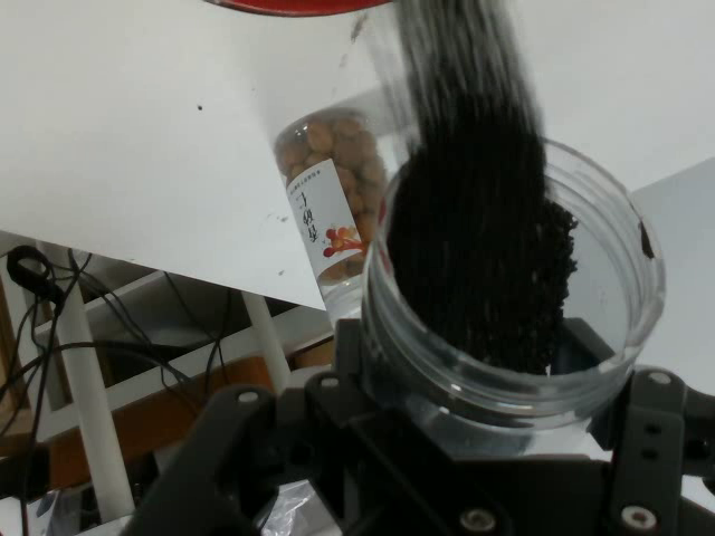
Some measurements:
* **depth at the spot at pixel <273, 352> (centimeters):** 127.0
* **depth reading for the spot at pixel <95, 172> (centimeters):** 37.4
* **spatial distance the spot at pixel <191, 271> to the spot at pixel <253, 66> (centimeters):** 26.7
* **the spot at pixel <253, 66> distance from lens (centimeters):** 33.4
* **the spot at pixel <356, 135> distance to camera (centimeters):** 39.9
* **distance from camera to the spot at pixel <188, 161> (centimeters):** 39.6
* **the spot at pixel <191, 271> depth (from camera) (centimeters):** 56.5
